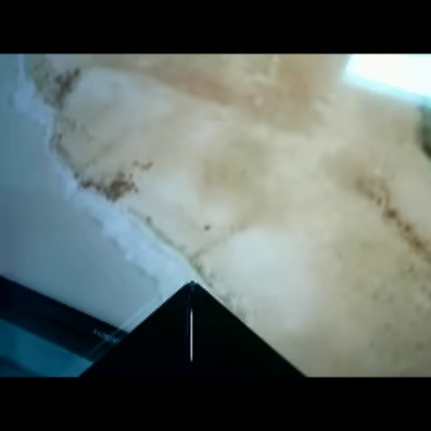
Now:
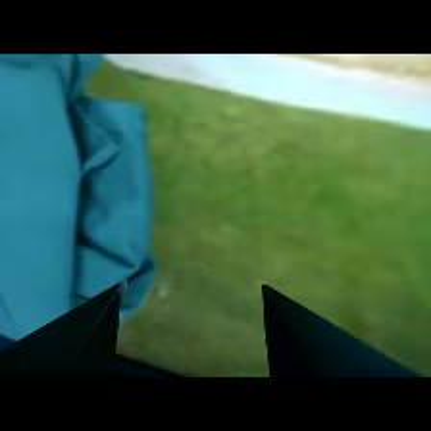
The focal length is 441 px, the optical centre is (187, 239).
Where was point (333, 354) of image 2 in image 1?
on the gripper
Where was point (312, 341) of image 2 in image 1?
on the gripper
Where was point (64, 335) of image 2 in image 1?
on the gripper
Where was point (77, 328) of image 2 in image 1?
on the gripper
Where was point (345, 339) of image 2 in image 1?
on the gripper
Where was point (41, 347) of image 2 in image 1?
on the gripper
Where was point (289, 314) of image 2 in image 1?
on the gripper
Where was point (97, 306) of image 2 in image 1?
on the gripper
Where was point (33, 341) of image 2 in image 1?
on the gripper
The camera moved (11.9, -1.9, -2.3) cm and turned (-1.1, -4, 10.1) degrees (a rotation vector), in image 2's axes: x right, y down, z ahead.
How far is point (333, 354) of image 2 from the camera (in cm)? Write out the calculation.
Same point in image 1: it moves with the camera, so can't triangulate
Estimated depth ≈ 13.4 cm
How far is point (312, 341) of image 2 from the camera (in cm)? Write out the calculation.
Same point in image 1: it moves with the camera, so can't triangulate
Estimated depth ≈ 14.4 cm
